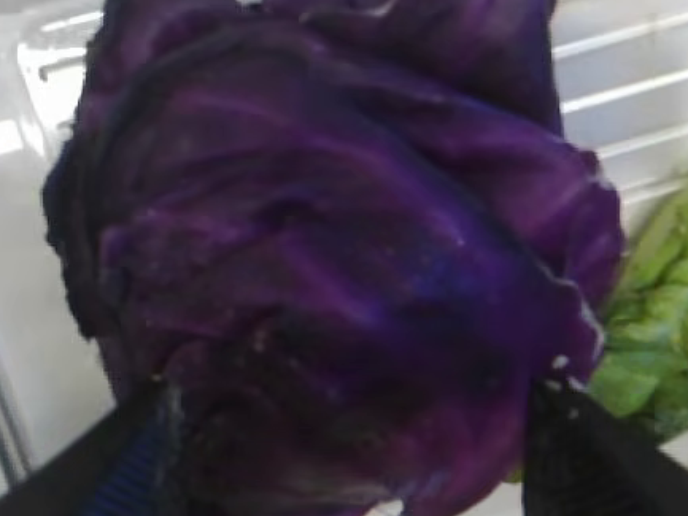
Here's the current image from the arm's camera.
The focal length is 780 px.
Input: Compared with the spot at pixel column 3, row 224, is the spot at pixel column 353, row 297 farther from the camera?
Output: No
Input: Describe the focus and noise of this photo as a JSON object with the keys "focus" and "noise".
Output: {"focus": "soft", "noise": "noticeable"}
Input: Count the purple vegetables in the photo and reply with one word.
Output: One
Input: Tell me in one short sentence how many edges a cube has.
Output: A cube has 12 edges.
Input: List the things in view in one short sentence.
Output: A purple cabbage, some green leaves, a pale surface with white ridges, and dark gripper fingers are in view.
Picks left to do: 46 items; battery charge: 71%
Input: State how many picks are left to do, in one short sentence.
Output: There are 46 items left to pick.
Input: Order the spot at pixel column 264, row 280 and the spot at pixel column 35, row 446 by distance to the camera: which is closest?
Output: The spot at pixel column 264, row 280
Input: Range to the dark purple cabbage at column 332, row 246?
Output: Approx. 0.128 metres
